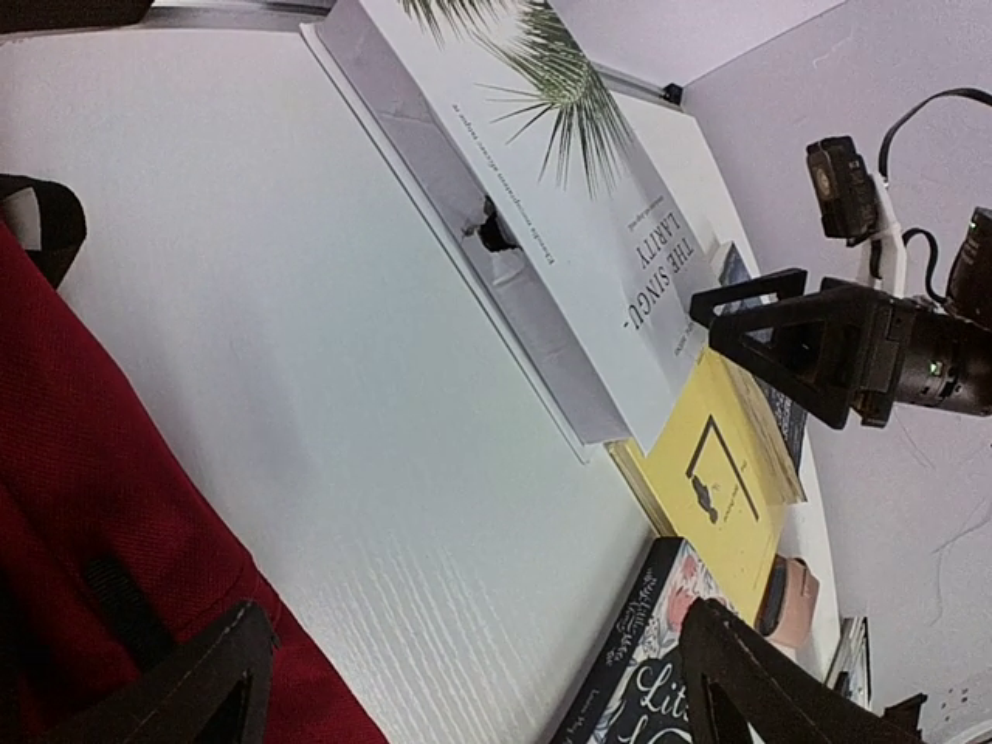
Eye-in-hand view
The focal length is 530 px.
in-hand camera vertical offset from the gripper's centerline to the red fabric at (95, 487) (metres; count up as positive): 0.02
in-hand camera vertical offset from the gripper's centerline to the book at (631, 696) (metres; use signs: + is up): -0.16
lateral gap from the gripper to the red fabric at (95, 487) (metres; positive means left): 0.09
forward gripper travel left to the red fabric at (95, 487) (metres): 0.01
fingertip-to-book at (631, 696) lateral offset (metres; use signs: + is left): -0.08
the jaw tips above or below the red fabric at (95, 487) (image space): below
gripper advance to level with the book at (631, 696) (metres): 0.07
